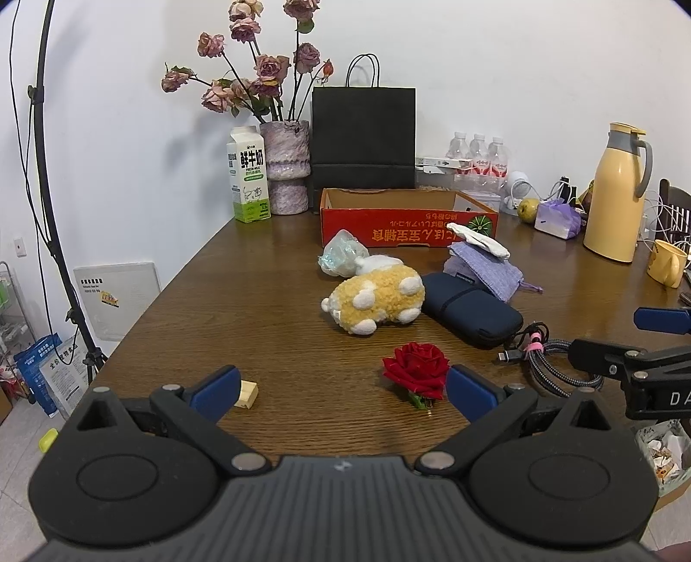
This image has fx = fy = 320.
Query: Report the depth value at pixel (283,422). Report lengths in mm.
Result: 232 millimeters
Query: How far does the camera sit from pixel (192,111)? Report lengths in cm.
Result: 76.0 centimeters
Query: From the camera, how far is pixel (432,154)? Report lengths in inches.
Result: 33.4 inches
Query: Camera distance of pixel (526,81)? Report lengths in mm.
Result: 729 millimeters
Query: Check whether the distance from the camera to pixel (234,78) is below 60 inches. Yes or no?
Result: Yes
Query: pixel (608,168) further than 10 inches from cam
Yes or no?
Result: Yes
